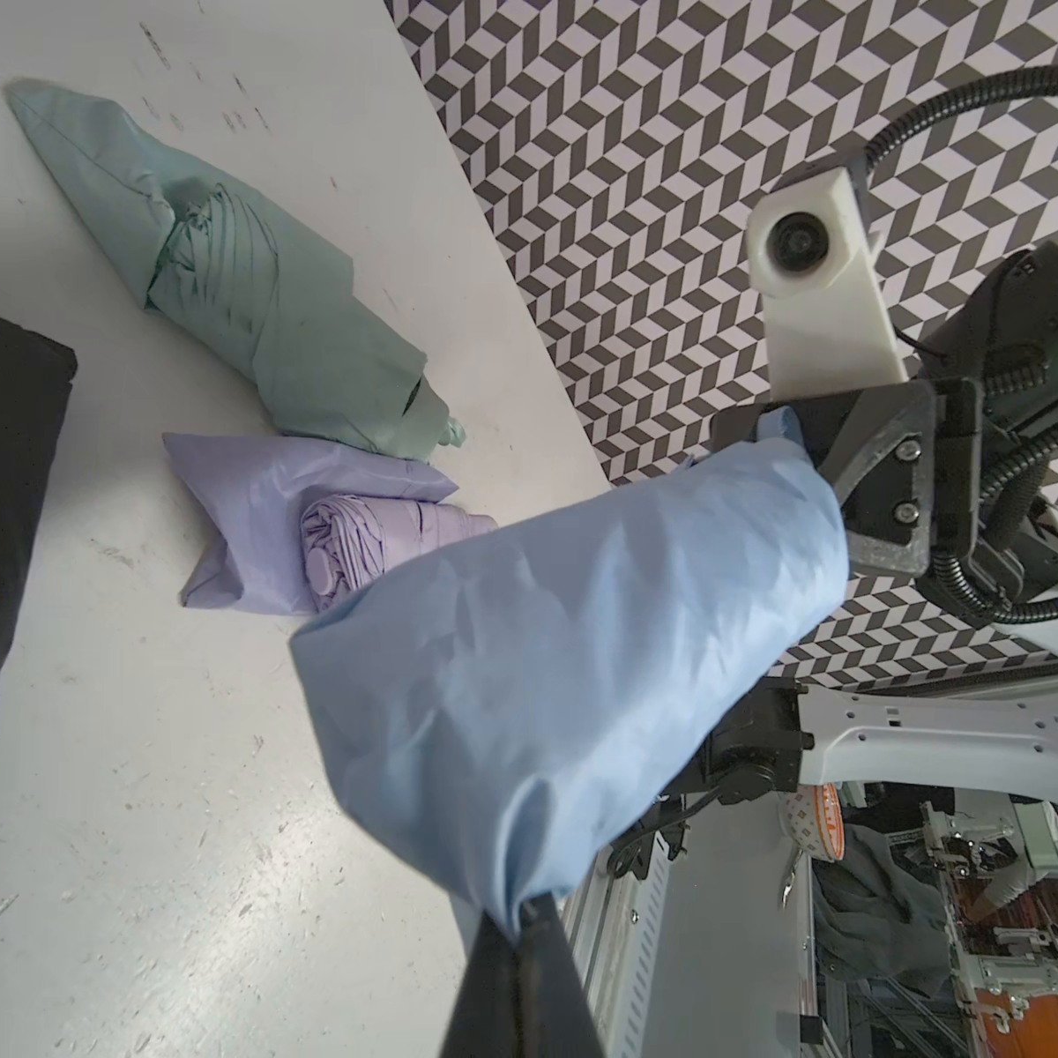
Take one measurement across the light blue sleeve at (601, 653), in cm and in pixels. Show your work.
Actual size ≈ 5.6 cm
Edge pixels: (477, 537), (699, 745)
Size in the image = √((699 − 477)² + (745 − 537)²) = 304 px
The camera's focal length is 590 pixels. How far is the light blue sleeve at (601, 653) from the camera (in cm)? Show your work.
Distance from the camera = focal length × actual size / size in the image = 590 × 5.6 / 304 = 10.9 cm
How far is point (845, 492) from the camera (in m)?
0.190
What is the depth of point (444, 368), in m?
0.464
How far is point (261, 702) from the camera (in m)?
0.275
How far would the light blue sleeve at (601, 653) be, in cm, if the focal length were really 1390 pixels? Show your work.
Distance from the camera = focal length × actual size / size in the image = 1390 × 5.6 / 304 = 25.6 cm
